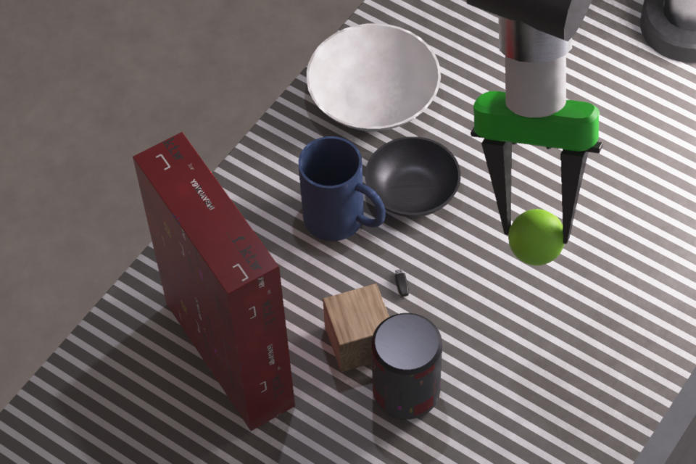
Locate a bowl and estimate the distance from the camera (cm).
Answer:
[413, 175], 195.7 cm

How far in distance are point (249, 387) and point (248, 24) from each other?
1.504 metres

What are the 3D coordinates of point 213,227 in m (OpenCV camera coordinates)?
(-0.129, -0.005, 1.583)

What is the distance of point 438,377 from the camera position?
5.735 feet

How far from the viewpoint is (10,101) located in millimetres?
3014

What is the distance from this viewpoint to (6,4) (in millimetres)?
3143

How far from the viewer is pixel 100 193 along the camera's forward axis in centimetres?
289.6

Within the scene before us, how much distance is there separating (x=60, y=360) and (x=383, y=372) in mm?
380

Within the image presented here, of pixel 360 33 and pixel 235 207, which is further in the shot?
pixel 360 33

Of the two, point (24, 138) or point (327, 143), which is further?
point (24, 138)

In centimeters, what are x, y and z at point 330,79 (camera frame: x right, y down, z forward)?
(-2.2, -18.8, 202.7)

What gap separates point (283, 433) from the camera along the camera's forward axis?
70.10 inches

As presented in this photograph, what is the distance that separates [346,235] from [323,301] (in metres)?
0.135

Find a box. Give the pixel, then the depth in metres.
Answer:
(217, 279), 1.551 metres

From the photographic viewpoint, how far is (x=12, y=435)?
1787mm

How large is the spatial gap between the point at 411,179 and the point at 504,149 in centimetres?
35.3

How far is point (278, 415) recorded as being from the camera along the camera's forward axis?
1789 millimetres

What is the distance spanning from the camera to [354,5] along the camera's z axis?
3.119 metres

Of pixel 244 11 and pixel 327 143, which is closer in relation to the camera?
pixel 327 143
